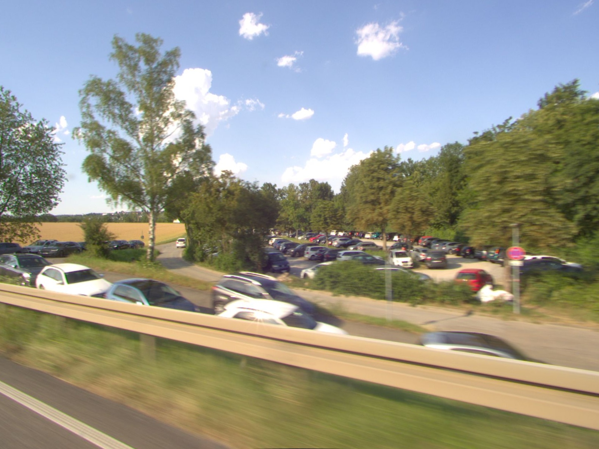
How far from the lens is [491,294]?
1914 cm

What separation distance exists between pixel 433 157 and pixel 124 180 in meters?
66.2

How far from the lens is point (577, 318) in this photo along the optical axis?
16806 mm

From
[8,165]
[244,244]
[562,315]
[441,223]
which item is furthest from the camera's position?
[441,223]

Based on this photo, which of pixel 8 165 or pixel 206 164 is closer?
pixel 206 164

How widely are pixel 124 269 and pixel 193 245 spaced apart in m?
18.6

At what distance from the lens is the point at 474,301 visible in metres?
19.5

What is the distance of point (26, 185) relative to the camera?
35897mm

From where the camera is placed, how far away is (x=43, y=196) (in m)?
36.6

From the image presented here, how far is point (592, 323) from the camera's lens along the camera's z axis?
52.6 feet

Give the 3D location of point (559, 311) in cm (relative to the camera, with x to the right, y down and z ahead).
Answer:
(1255, 404, 1774)

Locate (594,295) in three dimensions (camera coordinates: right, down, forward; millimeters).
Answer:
(14588, 3400, 18197)

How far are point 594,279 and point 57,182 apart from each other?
153 feet

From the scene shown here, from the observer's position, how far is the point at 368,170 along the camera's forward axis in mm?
42725

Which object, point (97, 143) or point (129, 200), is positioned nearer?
point (97, 143)

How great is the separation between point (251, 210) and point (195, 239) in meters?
13.3

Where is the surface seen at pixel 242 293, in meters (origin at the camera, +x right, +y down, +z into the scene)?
(-2.24, 2.62, 14.32)

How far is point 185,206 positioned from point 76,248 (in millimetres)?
13590

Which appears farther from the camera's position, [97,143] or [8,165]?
[8,165]

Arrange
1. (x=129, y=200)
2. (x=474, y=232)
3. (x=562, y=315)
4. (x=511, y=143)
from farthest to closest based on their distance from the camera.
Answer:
(x=129, y=200), (x=474, y=232), (x=511, y=143), (x=562, y=315)

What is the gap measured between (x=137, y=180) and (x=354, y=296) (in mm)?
15614

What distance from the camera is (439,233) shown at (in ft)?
202

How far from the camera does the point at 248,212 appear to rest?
97.9 ft
